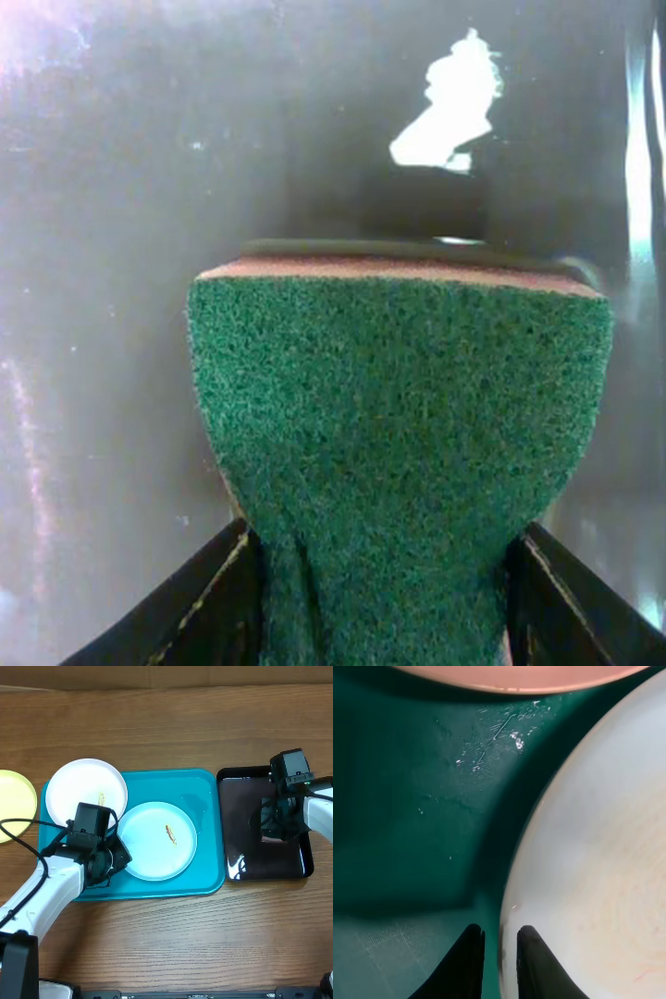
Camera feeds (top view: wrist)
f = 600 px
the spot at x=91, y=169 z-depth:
103 mm
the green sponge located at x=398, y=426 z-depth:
78 mm
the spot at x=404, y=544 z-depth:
82 mm
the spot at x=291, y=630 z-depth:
87 mm
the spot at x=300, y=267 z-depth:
81 mm
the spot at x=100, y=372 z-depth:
109 mm
